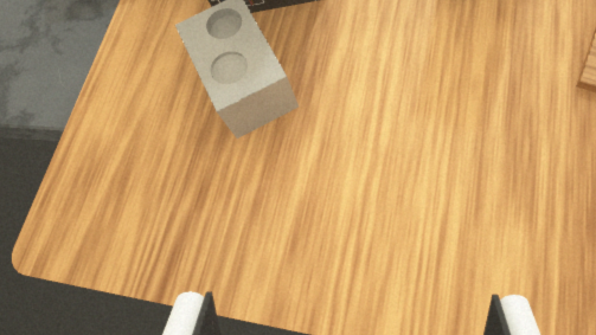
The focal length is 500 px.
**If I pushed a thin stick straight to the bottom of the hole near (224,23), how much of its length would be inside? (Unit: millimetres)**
9

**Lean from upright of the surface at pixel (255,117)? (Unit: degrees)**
0

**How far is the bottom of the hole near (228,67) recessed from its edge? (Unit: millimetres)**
4

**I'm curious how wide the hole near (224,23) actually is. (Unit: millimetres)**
26

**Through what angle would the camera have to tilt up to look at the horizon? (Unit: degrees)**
68

